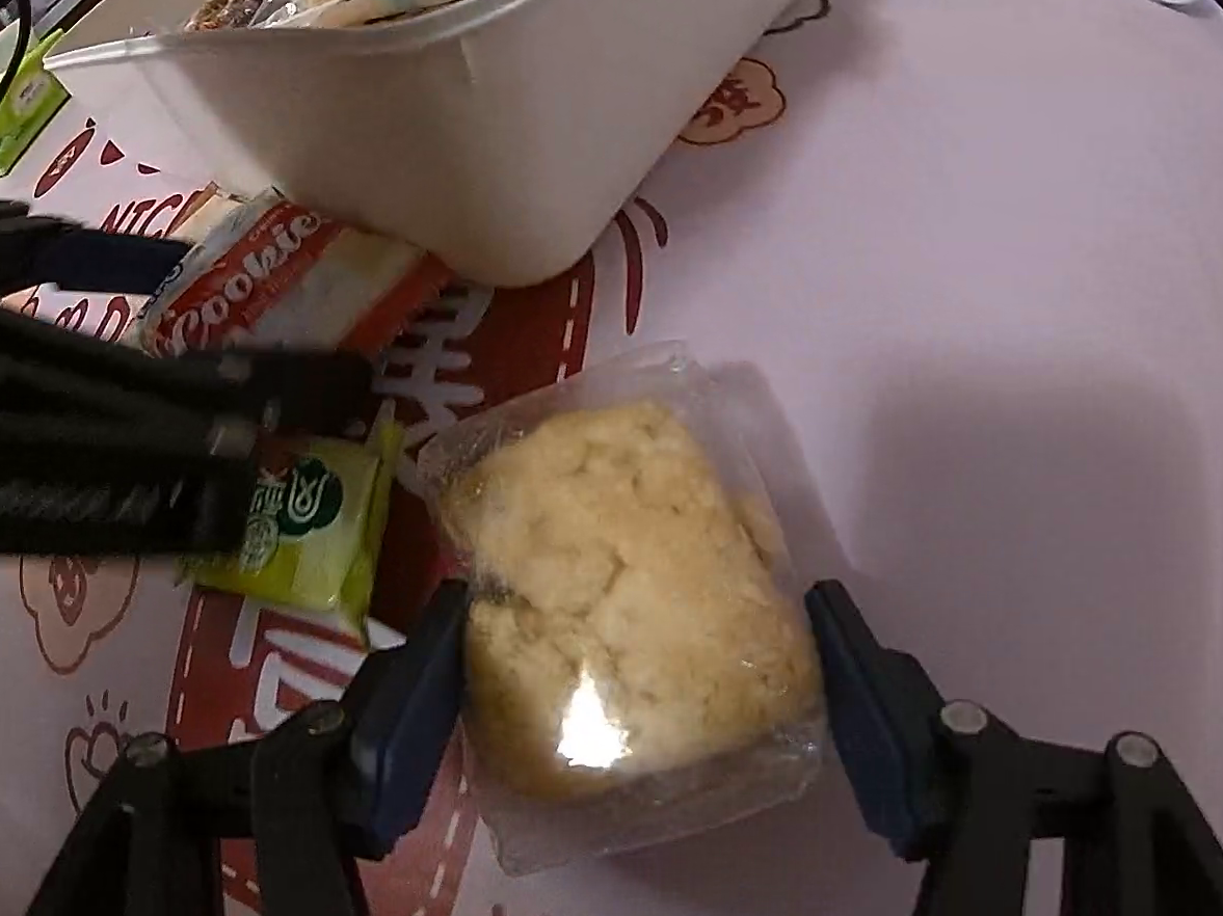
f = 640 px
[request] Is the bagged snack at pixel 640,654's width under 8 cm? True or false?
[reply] True.
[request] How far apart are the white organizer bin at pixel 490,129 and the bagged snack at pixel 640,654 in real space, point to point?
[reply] 9.6 cm.
